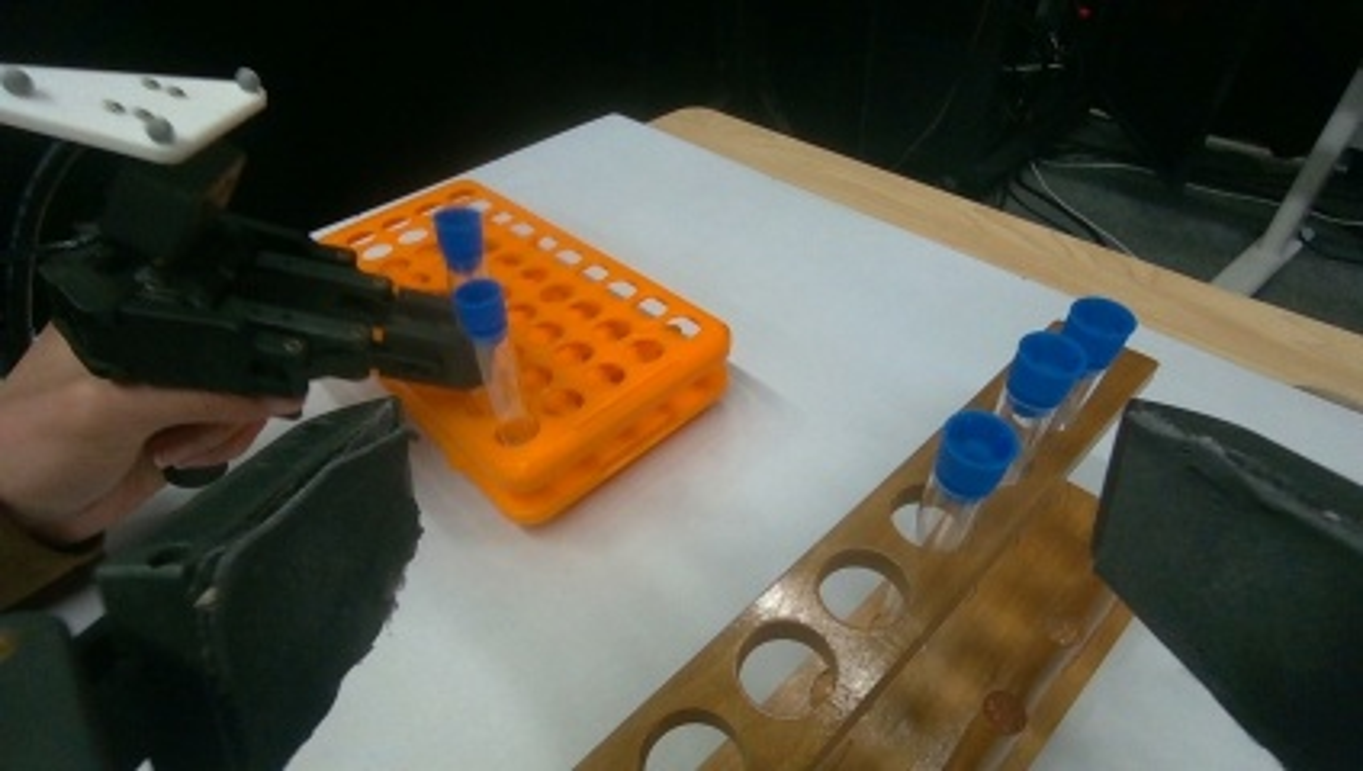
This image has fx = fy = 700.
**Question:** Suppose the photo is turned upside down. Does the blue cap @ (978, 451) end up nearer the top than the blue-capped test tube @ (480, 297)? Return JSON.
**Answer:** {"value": "yes"}

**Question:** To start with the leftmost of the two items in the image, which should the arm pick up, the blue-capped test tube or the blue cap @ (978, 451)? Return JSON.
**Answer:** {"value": "the blue-capped test tube"}

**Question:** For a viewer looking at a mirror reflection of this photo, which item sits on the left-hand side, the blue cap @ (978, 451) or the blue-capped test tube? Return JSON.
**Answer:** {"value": "the blue cap"}

